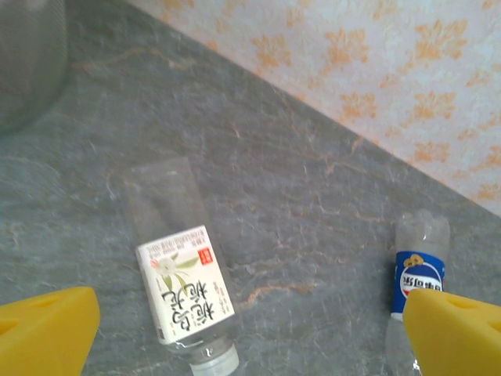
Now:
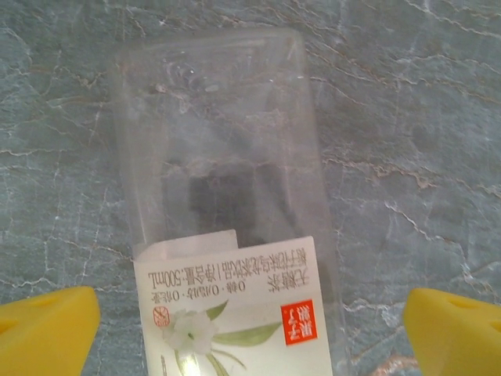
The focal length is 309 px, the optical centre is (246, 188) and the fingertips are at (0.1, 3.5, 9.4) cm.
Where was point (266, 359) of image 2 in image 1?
[195, 271]
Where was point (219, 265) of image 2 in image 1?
[173, 240]
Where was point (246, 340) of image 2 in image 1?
[187, 265]
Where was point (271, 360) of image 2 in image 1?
[197, 272]
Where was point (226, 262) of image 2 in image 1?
[175, 238]
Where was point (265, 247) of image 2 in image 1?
[188, 230]
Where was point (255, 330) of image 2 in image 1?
[190, 261]
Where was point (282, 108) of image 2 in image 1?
[183, 184]
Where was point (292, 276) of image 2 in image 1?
[199, 240]
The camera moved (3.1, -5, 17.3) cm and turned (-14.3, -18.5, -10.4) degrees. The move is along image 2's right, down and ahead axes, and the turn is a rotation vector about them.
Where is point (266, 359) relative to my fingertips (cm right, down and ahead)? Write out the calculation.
Match in image 1: (195, 271)
Lens distortion: small
Corrected for the turn = (195, 271) rotated by (14.3, 18.5, 10.4) degrees = (289, 190)
Disparity in y = 190 - 359 = -169 px
Pixels from centre = 190 - 188 = 2 px
Depth = (focal length · move down - pixels from centre · move ahead) / disparity = (309 · (-5) - 2 · 17.3) / (-169) = (-1545 - 34.6) / (-169) = -1579.6 / (-169) = 9.3 cm
Right of the camera = (x - centre x) · depth / focal length = (266 - 246) · 9.3 / 309 = 0.6 cm
Down from the camera = (y - centre y) · depth / focal length = (359 - 188) · 9.3 / 309 = 5.1 cm
Offset = (right, down, depth) - fingertips = (0.6, 5.1, 9.3) - (0.1, 3.5, 9.4) = (0.5, 1.6, -0.1) cm
Between the fingers? maybe
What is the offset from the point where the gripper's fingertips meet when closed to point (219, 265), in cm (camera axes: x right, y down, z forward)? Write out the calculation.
Match in image 1: (173, 240)
Lens distortion: small
Corrected for the turn = (173, 240) rotated by (14.3, 18.5, 10.4) degrees = (273, 157)
Disparity in y = 157 - 265 = -108 px
Pixels from centre = 157 - 188 = -31 px
Depth = (focal length · move down - pixels from centre · move ahead) / disparity = (309 · (-5) - (-31) · 17.3) / (-108) = (-1545 - (-536.3)) / (-108) = -1008.7 / (-108) = 9.3 cm
Right of the camera = (x - centre x) · depth / focal length = (219 - 246) · 9.3 / 309 = -0.8 cm
Down from the camera = (y - centre y) · depth / focal length = (265 - 188) · 9.3 / 309 = 2.3 cm
Offset = (right, down, depth) - fingertips = (-0.8, 2.3, 9.3) - (0.1, 3.5, 9.4) = (-0.9, -1.2, -0.1) cm
Between the fingers? maybe
